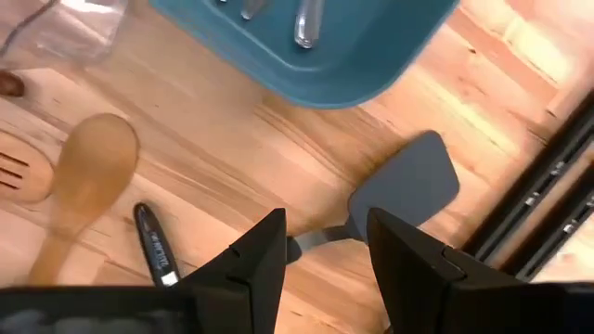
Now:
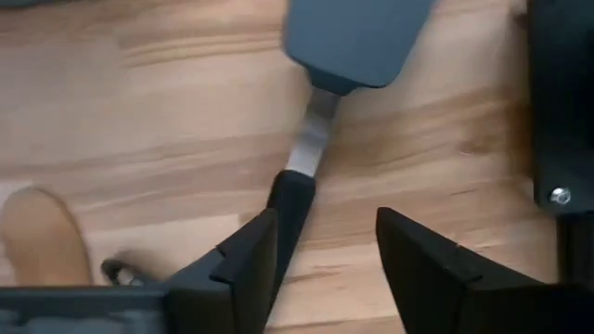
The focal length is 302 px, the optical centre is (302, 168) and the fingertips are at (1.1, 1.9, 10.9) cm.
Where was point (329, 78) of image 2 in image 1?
[352, 227]
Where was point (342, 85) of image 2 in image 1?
[353, 234]
